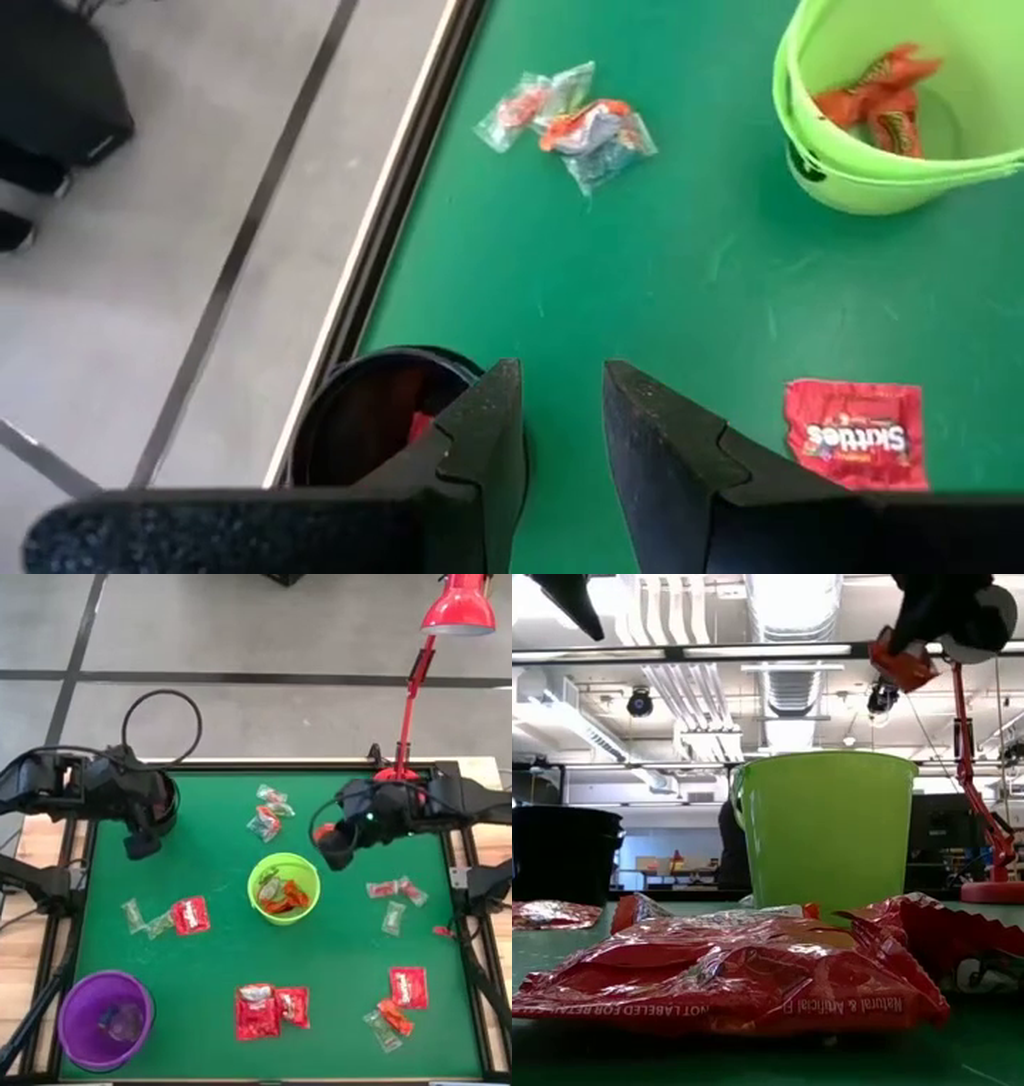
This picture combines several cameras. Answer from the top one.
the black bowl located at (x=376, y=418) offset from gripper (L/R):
12 centimeters left.
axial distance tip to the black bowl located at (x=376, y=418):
24 centimeters.
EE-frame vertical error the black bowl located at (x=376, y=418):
17 centimeters down.
